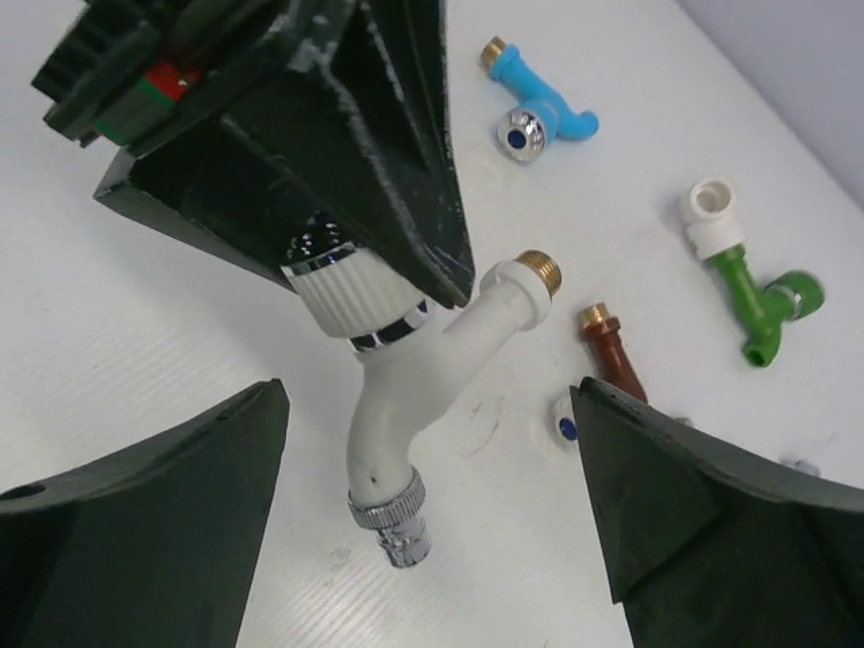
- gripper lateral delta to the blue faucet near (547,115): 0.084 m to the right
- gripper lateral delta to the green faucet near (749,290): 0.251 m to the right
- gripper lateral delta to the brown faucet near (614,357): 0.124 m to the right
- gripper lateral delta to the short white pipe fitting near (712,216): 0.213 m to the right
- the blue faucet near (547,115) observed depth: 0.382 m
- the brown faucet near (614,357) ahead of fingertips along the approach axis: 0.130 m
